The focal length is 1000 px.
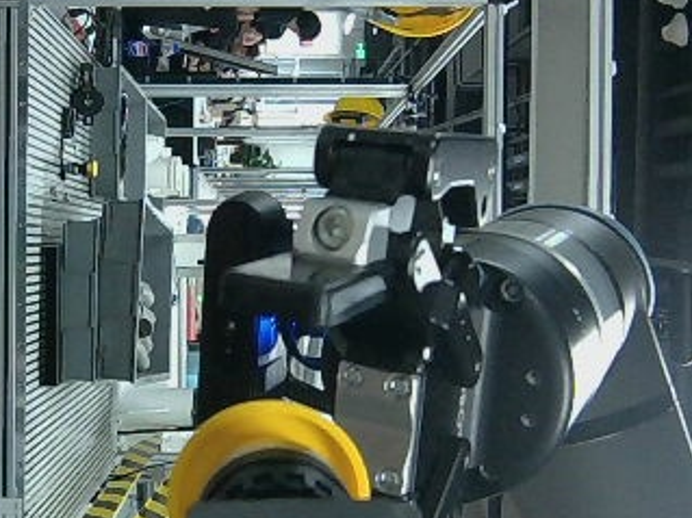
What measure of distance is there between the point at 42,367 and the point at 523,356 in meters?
1.72

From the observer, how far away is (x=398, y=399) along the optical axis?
9.40 inches

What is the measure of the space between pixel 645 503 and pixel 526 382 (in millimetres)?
147

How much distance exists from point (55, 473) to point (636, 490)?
68.59 inches

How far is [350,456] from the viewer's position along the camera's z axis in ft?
0.62

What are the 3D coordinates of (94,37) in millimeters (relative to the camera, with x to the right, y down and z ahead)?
(-590, -522, 2307)

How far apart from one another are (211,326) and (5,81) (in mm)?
1574

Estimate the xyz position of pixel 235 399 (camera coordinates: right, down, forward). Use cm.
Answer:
(-3.5, 4.5, 31.7)

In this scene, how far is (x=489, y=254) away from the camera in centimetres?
30.6

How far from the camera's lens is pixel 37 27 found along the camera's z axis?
1817 millimetres

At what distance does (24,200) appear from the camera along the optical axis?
1769 mm

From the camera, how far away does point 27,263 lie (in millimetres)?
1783

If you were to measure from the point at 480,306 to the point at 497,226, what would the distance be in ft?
0.34

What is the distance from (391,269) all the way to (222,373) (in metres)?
0.10

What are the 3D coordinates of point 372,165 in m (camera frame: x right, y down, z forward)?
(0.006, -0.023, 0.248)

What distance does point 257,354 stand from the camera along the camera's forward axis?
315mm

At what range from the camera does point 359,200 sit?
0.24 metres

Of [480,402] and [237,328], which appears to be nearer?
[480,402]

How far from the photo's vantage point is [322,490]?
0.17m
